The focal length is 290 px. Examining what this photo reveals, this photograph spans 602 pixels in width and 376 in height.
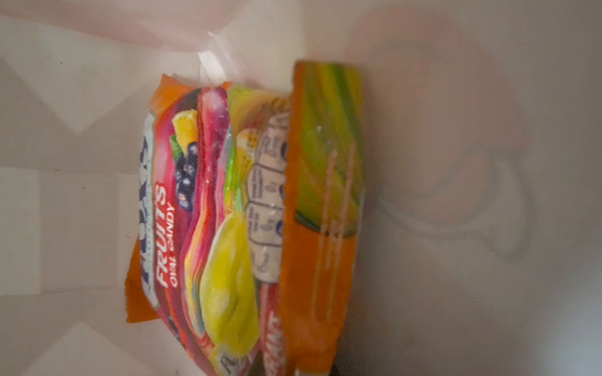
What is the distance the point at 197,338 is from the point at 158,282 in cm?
4.0

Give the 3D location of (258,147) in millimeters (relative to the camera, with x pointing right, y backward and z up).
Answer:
(-12, -77, 10)

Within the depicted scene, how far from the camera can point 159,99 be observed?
13.7 cm

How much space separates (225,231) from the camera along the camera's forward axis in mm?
96

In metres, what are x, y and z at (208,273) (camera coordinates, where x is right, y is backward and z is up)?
(-0.033, -0.100, -0.028)

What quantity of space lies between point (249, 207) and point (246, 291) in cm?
3.0

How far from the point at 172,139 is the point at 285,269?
8.8 centimetres

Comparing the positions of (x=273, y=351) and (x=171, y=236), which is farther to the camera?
(x=171, y=236)

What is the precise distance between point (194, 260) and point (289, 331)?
5.8cm

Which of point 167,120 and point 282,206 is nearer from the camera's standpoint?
point 282,206

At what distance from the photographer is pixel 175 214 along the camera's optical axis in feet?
0.396

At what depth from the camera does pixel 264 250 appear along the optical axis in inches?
2.84

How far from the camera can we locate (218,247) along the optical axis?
0.098 meters

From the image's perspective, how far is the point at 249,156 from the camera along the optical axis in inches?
3.11

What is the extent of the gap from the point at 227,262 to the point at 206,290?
0.015m

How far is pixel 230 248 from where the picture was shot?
94 millimetres

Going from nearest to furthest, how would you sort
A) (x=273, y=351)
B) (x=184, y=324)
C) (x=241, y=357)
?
(x=273, y=351) < (x=241, y=357) < (x=184, y=324)

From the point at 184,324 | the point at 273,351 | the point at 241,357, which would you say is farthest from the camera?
the point at 184,324

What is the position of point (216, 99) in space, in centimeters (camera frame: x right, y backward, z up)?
(-3.3, -11.1, 3.2)

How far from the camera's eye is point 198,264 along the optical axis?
105 mm

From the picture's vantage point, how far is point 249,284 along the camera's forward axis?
0.090 meters

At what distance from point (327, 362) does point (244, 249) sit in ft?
0.130

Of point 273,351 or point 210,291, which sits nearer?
point 273,351
